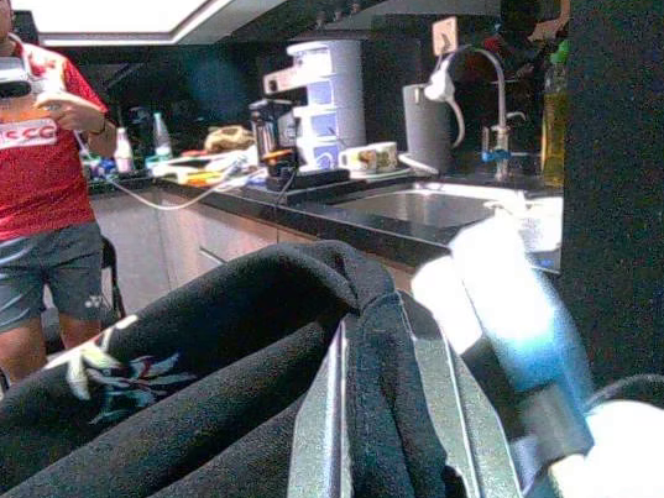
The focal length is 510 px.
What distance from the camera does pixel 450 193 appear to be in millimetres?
1218

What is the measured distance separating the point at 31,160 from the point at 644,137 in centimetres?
135.9

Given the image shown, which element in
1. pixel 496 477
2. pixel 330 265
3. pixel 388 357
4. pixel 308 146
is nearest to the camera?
pixel 496 477

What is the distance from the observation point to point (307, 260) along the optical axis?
4.73 inches

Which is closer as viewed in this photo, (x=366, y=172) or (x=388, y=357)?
(x=388, y=357)

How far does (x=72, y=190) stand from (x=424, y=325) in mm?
1473

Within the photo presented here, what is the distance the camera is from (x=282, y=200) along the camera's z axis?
1.07m

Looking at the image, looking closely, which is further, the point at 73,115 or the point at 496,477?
the point at 73,115

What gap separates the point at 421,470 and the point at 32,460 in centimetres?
13.3

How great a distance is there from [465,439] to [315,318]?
5.6cm

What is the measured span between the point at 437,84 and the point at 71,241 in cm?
103.2

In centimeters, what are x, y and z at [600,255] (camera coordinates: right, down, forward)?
(23.5, 0.5, 44.4)

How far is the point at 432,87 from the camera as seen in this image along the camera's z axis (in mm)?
1186

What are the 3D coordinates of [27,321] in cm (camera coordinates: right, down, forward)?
(-78.7, 18.8, 127.2)

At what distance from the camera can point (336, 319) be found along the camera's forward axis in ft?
0.36

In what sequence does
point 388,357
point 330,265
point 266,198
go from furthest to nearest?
point 266,198, point 330,265, point 388,357

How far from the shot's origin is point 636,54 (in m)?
0.40

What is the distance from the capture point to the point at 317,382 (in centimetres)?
8.2

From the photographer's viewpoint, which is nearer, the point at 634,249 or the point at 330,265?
the point at 330,265

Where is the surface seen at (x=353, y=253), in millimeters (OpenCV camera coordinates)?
(5, 1, 123)

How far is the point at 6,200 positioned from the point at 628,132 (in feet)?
4.49

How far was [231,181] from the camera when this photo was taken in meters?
1.39

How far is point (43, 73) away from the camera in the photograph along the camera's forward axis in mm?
1299
